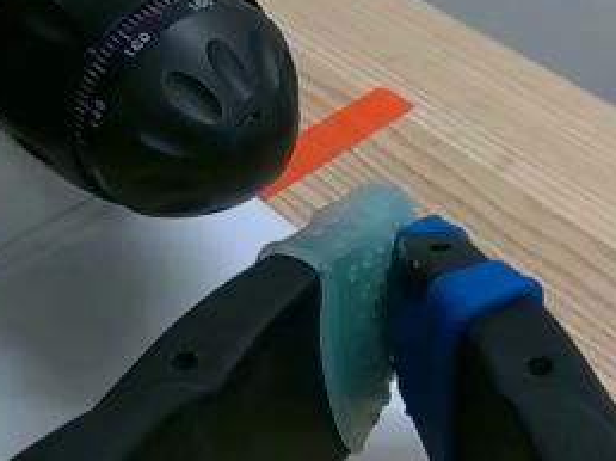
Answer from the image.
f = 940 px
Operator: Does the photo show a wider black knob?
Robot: yes
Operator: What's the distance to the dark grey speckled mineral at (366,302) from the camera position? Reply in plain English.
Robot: The camera can't see the dark grey speckled mineral from here.
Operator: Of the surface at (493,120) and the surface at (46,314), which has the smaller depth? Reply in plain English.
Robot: The nearer one is the surface at (46,314).
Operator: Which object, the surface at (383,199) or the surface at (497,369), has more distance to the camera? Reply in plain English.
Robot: the surface at (383,199)
